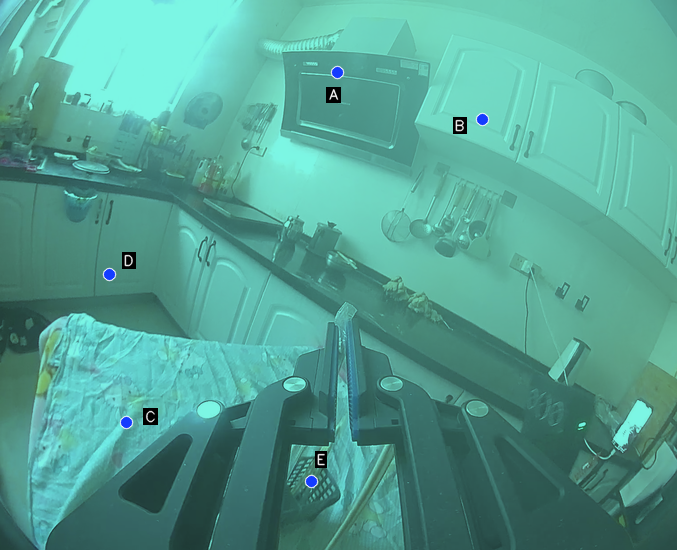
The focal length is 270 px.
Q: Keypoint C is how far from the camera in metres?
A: 0.307
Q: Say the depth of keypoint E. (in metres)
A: 0.318
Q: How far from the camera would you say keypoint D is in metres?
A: 1.101
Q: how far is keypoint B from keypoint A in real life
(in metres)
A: 0.770
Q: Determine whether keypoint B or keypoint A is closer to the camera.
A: keypoint B
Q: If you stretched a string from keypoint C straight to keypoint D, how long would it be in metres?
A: 1.214
